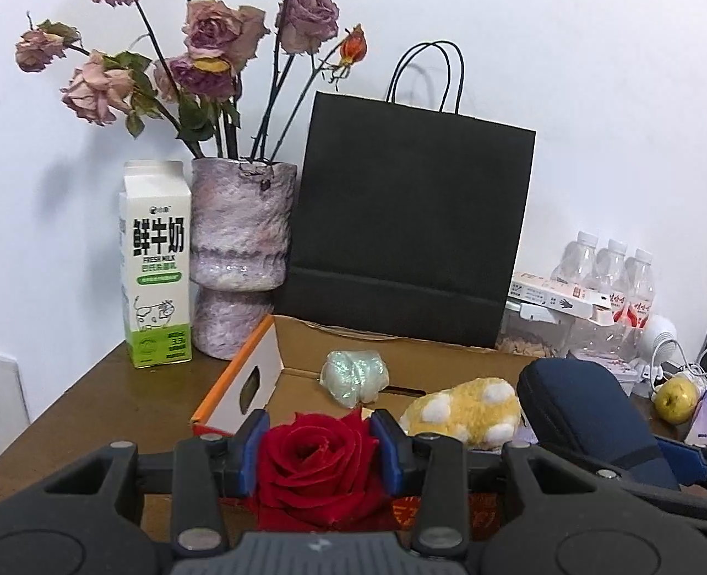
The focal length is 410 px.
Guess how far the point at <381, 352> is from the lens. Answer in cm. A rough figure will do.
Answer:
Roughly 46cm.
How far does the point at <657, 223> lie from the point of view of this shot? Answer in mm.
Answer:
Roughly 550mm.
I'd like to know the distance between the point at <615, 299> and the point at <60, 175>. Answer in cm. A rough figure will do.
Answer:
Roughly 89cm.
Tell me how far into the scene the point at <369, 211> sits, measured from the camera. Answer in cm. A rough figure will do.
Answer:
Roughly 45cm.
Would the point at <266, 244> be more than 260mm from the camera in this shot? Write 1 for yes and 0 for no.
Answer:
1
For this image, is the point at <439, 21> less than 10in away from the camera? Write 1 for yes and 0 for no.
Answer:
0
